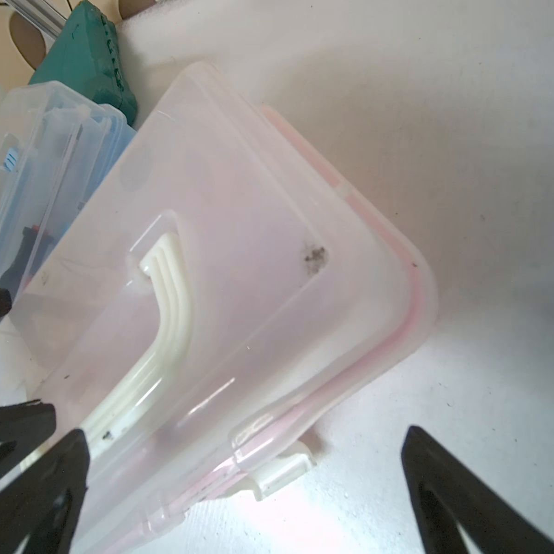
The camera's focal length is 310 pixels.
How far forward until the jaws are level with the white latch at (x=282, y=472)? Give it in cm. Roughly is fine. Number only. Answer: 6
Check whether the end effector's approach axis comes within 5cm of the white latch at (x=282, y=472). Answer: No
